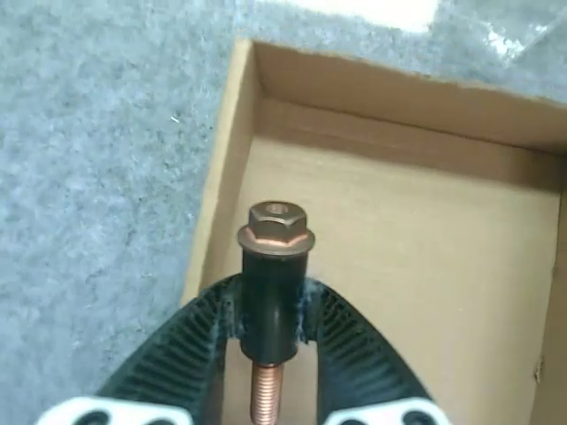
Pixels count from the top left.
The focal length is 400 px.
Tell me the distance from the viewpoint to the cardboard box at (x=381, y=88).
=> Roughly 13.8 cm.
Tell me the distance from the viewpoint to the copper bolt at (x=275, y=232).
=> Roughly 10.5 cm.
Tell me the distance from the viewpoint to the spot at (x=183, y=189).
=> Roughly 16.7 cm.
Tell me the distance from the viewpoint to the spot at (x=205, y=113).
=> Roughly 16.9 cm.
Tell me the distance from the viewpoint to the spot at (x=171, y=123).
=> Roughly 16.8 cm.
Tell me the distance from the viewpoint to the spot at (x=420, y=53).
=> Roughly 17.7 cm.
